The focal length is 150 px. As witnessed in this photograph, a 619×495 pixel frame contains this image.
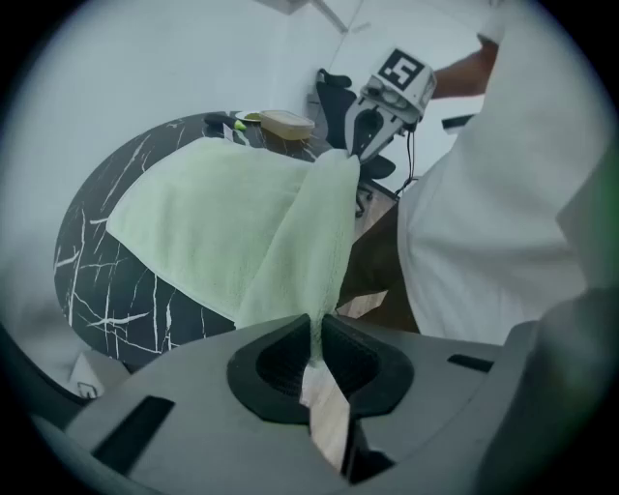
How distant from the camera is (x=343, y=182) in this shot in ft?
0.559

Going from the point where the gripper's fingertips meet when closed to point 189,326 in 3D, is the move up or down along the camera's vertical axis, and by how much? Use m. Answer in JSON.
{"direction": "down", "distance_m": 0.030}

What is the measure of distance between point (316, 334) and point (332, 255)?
0.068 m

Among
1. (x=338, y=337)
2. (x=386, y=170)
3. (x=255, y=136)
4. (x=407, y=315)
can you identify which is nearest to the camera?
(x=338, y=337)

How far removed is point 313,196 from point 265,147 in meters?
0.261

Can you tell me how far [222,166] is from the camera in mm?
214

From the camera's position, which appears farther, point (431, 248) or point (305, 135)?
point (305, 135)

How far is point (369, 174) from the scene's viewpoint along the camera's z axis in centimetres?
101.8

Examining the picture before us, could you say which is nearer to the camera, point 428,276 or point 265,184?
point 428,276

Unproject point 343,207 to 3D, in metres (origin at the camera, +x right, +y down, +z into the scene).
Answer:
(0.033, -0.041, 0.151)

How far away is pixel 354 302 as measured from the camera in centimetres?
92.6

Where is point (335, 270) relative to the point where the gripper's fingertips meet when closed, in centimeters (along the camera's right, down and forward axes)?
(1.2, -3.2, 1.4)

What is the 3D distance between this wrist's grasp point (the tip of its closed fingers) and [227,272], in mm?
114

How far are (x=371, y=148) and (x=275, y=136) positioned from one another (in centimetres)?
28.8

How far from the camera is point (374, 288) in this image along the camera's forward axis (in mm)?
322

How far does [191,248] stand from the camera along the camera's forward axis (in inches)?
5.83

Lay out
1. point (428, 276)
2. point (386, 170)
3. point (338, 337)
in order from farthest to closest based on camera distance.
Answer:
1. point (386, 170)
2. point (428, 276)
3. point (338, 337)

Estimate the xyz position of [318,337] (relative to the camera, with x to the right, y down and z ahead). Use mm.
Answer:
(5, 71, 101)

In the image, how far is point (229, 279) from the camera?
0.476 ft

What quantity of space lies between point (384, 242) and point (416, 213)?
0.098 metres

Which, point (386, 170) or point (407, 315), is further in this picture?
point (386, 170)

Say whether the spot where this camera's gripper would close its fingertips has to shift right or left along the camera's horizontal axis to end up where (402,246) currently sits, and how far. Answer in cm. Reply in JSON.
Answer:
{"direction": "right", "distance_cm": 11.3}

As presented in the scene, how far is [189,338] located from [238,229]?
0.135 metres

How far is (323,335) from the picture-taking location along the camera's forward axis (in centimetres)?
9.9

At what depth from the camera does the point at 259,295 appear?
0.132 meters

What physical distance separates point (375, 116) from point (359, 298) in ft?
3.227

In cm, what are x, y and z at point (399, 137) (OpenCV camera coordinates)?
(87.2, -108.5, 112.6)
